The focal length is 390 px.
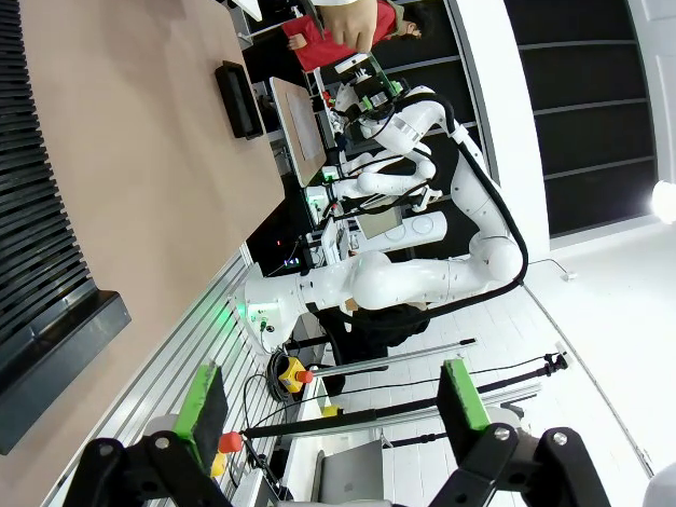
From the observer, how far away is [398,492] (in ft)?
8.13

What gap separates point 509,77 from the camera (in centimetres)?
402.4

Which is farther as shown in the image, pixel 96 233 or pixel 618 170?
pixel 618 170

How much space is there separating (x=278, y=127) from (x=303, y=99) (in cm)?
51.3

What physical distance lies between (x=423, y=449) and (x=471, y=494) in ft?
10.39

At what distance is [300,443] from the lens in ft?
3.48

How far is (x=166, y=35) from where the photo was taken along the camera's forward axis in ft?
1.83

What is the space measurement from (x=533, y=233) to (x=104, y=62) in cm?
523.8

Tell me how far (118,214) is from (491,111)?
466.5 cm

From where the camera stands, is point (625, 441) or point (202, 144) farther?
point (625, 441)

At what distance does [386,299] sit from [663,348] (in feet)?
11.34

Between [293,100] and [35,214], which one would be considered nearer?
[35,214]

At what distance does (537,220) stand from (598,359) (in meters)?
2.29

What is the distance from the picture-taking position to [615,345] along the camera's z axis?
294.3 cm

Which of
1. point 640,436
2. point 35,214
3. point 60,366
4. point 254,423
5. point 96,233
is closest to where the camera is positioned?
point 60,366

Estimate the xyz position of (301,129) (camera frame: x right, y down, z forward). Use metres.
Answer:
(-0.214, -0.727, 2.213)

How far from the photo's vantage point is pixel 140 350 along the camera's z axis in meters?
0.37

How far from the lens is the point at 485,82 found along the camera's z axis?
408.5cm

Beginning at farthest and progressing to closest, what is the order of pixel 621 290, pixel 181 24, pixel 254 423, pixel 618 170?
pixel 618 170
pixel 621 290
pixel 254 423
pixel 181 24

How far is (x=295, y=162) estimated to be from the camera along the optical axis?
1915mm

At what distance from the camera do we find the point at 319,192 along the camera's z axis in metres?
2.13

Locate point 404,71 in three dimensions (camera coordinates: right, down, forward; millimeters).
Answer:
(813, -2207, 4346)

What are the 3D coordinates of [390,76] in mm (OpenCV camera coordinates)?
(643, -2154, 4381)
